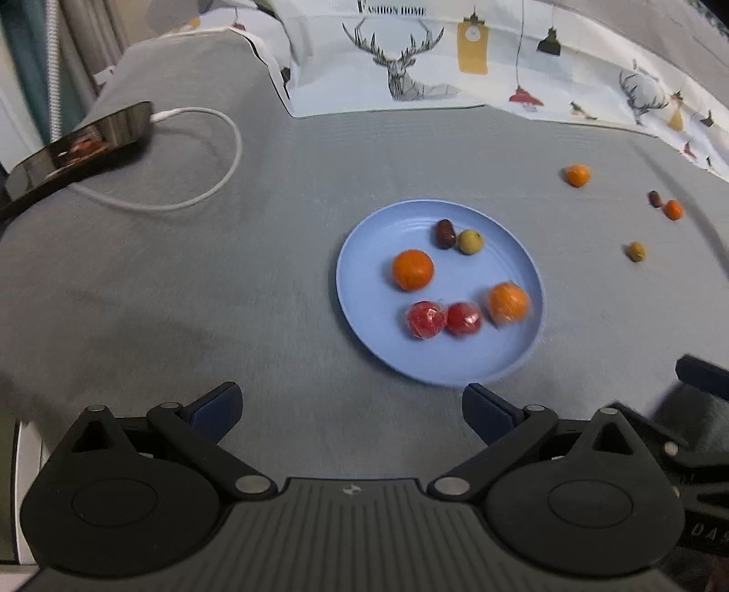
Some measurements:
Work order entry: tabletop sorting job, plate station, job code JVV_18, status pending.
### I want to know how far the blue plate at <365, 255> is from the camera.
Approx. 32.1 cm

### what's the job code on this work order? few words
Job code JVV_18

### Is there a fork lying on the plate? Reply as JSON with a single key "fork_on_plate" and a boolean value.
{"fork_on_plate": false}

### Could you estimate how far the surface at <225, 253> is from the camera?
Approx. 23.9 cm

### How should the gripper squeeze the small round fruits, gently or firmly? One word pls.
Gently

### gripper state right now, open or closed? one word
open

